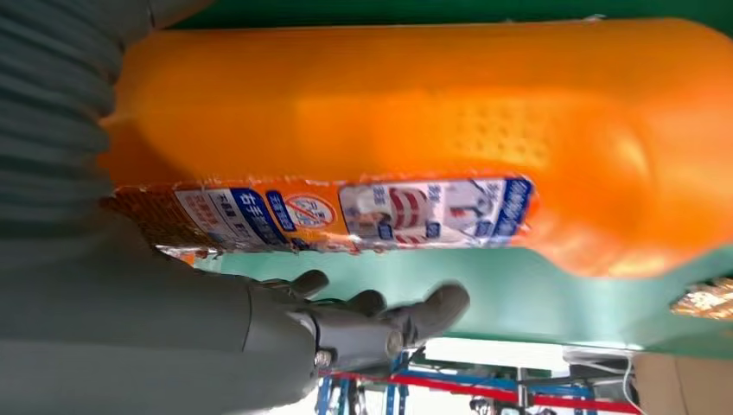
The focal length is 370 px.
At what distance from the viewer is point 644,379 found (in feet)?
2.260

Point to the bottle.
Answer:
(414, 130)
